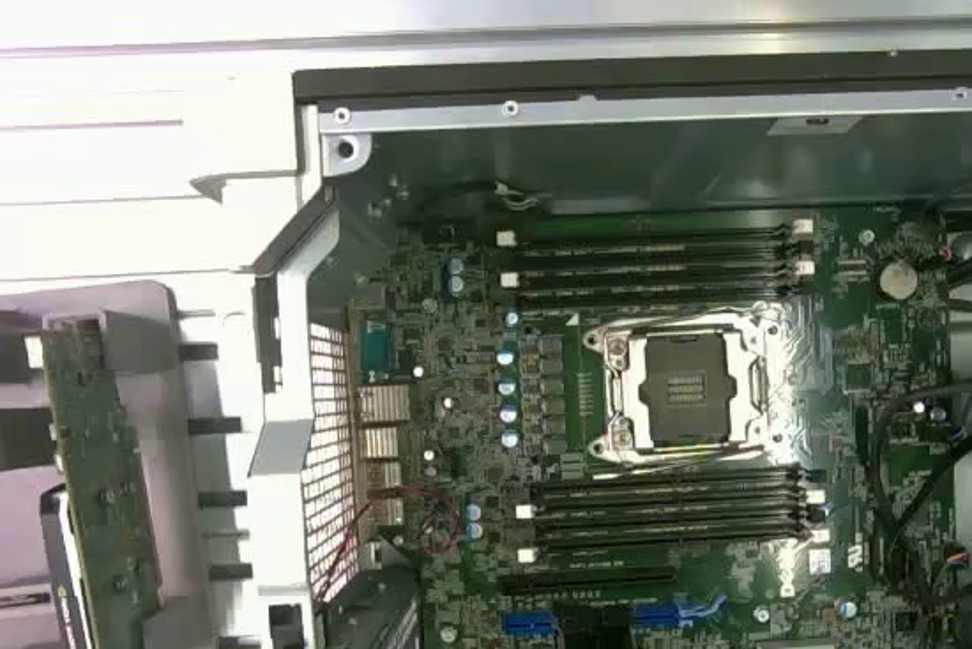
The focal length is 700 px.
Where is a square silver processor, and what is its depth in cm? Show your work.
Pixel: (690, 381)
Edge pixels: (607, 393), (782, 379)
Apparent size = sqrt((782 - 607)**2 + (393 - 379)**2) = 176 px
True size ~ 9.2 cm
Distance = focal length * true size / apparent size = 700 * 9.2 / 176 = 36.6 cm
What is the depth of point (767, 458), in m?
0.36
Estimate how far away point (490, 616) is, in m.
0.36
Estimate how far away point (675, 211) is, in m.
0.35
